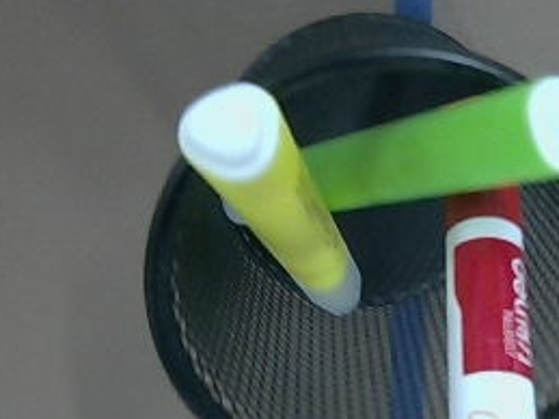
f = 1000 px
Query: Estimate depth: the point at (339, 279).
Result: about 20.9cm
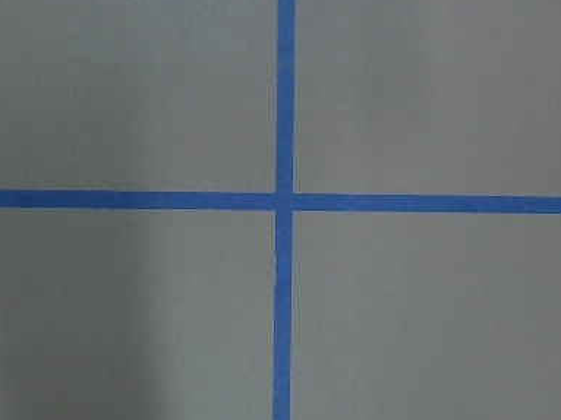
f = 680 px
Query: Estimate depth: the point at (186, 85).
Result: about 38.6cm
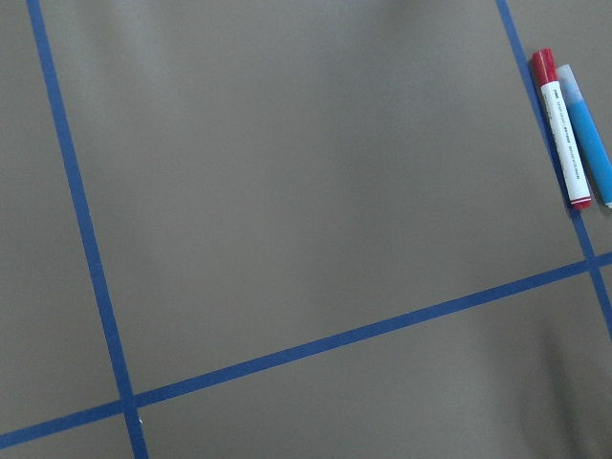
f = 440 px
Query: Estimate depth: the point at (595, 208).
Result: about 39.2cm
